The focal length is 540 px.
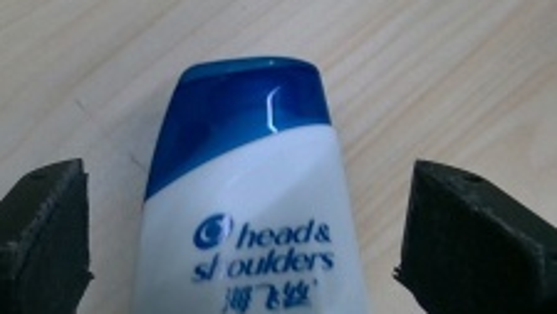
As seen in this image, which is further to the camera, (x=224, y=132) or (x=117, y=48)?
(x=117, y=48)

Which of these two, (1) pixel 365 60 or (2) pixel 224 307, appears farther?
(1) pixel 365 60

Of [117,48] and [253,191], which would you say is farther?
[117,48]

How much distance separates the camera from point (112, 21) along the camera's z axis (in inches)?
6.99

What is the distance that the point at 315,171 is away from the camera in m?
0.135

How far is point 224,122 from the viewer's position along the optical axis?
5.33 inches

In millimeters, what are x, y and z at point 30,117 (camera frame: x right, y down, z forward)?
(-78, -13, 161)

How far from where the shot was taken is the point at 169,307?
0.121m

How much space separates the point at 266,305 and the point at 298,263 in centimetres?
1.2

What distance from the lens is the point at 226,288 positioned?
0.396 feet

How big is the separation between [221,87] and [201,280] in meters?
0.050

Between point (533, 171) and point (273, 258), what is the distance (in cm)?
10.6

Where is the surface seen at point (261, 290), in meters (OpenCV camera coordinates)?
(-0.004, 0.030, 0.121)

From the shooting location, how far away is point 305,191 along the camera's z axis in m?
0.131

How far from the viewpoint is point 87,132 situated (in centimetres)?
16.3

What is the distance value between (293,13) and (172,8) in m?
0.042

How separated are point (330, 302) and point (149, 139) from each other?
7.8cm

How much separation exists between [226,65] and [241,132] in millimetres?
21

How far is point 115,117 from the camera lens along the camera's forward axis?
166mm

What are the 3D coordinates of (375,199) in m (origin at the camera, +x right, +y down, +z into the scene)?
(0.029, 0.013, 0.173)

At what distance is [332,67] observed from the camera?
18.7 centimetres
